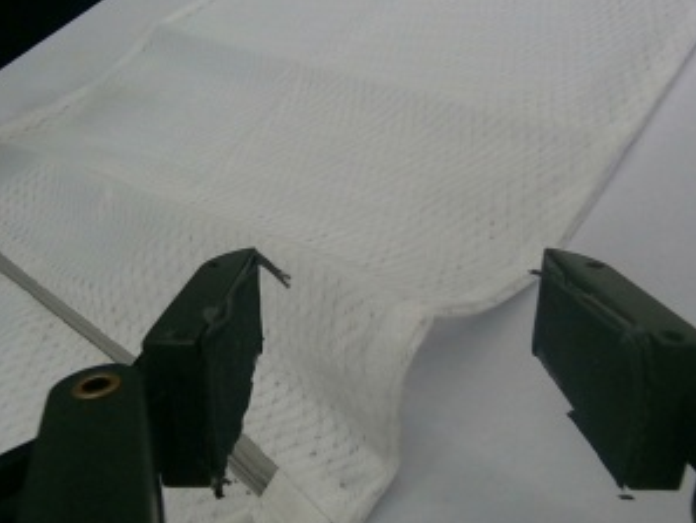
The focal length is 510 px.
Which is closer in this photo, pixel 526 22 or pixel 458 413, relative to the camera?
pixel 458 413

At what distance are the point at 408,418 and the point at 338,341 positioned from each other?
38mm

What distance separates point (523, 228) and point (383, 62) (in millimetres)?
160

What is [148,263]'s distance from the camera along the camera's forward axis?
0.265 metres

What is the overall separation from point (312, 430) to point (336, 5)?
32.0cm

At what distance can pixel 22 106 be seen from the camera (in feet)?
1.351

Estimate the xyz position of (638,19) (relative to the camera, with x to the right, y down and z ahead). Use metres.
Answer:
(0.164, -0.136, 0.281)

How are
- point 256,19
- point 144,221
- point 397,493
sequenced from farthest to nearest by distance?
point 256,19 > point 144,221 > point 397,493

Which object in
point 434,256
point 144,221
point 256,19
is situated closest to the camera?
point 434,256

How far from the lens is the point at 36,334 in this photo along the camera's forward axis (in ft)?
0.843

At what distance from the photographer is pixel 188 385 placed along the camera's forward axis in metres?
0.073

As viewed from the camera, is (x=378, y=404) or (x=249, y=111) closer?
(x=378, y=404)

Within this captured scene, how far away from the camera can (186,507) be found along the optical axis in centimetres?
18.2

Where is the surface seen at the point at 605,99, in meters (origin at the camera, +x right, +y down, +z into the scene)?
(0.128, -0.081, 0.250)

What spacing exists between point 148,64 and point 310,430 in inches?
13.23

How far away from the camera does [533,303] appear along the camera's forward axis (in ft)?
0.652

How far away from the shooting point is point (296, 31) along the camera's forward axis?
0.373 metres

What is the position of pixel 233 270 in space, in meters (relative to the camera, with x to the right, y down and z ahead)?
(-0.021, 0.002, 0.094)

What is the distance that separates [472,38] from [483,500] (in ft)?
0.864

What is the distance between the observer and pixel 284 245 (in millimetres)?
241

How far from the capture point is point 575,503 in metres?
0.156

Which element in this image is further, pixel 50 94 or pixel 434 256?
pixel 50 94

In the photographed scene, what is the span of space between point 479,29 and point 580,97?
0.093 meters
